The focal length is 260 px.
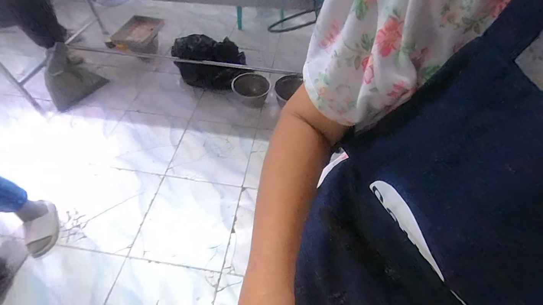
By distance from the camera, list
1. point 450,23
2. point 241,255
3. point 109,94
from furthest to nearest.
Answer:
point 109,94, point 241,255, point 450,23

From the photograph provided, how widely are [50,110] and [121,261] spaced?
118.1 cm

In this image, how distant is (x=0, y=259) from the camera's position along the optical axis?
3.296 feet

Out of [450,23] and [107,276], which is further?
[107,276]

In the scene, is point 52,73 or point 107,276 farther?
point 52,73

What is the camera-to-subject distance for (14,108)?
164.1cm

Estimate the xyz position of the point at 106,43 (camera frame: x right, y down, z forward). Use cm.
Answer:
(-127.2, -84.2, 202.3)

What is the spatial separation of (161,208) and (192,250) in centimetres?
26.0

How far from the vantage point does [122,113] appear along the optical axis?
158.6 centimetres

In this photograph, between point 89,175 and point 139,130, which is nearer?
point 89,175

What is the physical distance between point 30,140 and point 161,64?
904 millimetres

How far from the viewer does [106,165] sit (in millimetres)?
1370

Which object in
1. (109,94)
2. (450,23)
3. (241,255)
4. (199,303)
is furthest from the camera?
(109,94)

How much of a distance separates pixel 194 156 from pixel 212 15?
1486 mm

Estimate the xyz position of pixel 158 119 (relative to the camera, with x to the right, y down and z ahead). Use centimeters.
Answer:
(-68.2, -20.1, 157.8)

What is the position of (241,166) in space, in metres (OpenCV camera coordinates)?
(-0.162, 0.077, 1.416)

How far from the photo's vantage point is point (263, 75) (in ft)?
5.434

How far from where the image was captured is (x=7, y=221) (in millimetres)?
1194

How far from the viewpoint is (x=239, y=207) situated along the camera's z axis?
1250 millimetres

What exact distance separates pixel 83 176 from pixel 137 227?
0.431 meters

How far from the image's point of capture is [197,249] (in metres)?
1.119

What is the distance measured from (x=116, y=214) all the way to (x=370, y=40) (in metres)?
1.364

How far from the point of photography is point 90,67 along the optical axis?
1887mm
